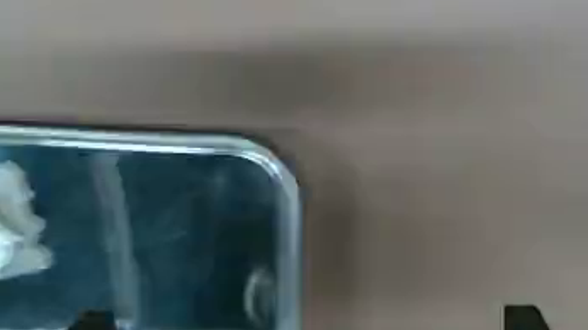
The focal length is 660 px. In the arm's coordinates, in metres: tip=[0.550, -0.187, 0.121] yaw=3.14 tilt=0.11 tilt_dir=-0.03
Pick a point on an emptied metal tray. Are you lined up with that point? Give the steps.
Emptied metal tray: at (170, 230)
Spot straight below the gripper: (364, 179)
Error right in the picture ≈ -0.082 m
Error up in the picture ≈ -0.022 m
Picture right, in the arm's axes = (cos(yaw), sin(yaw)) = (cos(3.14), sin(3.14)) = (-1.000, 0.002)
Picture up, in the arm's axes = (-sin(yaw), cos(yaw)) = (-0.002, -1.000)
Move = error right * picture right + error up * picture up = -0.082 * (-1.000, 0.002) + (-0.022) * (-0.002, -1.000) = (0.082, 0.022) m
New position = tip + move = (0.550, -0.187) + (0.082, 0.022) = (0.632, -0.165) m
Length of the move = sqrt(0.082^2 + 0.022^2) = 0.085 m
Lined up (within 0.02 m)? 0.085 >= 0.02, so no
